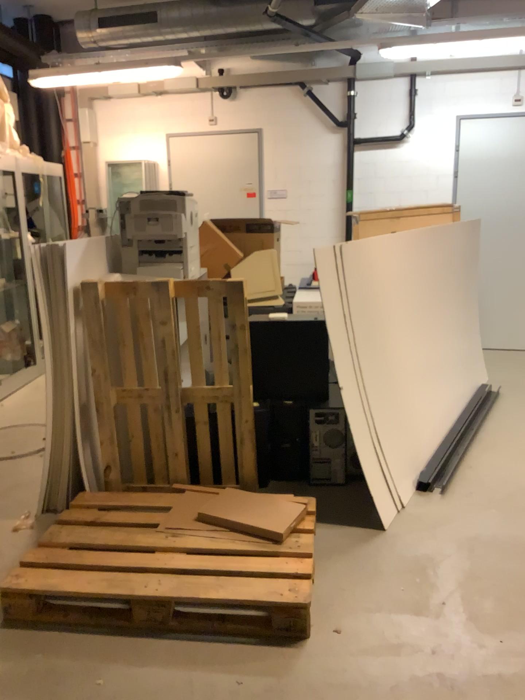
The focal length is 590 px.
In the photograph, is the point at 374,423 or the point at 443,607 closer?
the point at 443,607

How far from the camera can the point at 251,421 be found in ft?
10.8

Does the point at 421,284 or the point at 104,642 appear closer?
the point at 104,642

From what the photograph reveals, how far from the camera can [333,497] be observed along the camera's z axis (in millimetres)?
3148

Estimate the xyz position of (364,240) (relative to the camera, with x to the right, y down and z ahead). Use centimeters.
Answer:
(57, -56, 324)

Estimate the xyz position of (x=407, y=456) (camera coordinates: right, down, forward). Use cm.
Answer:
(84, 65, 335)

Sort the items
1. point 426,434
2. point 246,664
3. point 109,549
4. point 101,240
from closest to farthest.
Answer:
point 246,664, point 109,549, point 101,240, point 426,434

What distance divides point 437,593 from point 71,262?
2.22 meters

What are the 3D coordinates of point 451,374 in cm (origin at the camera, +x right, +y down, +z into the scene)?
(141, 24, 435)

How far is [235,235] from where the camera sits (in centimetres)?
477

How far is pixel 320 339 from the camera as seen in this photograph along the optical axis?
3.27 metres

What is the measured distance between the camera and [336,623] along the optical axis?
2209mm

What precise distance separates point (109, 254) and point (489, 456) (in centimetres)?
261

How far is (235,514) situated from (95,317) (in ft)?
3.97

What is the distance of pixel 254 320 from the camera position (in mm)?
3332

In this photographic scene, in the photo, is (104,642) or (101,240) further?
(101,240)

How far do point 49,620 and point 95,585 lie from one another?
9.1 inches

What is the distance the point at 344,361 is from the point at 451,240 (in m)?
2.00

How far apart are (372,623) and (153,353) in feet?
5.37

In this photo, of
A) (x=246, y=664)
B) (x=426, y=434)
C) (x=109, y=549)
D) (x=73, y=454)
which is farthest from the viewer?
(x=426, y=434)

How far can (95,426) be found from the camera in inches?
119

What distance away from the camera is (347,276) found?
118 inches

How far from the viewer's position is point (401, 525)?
9.38 ft
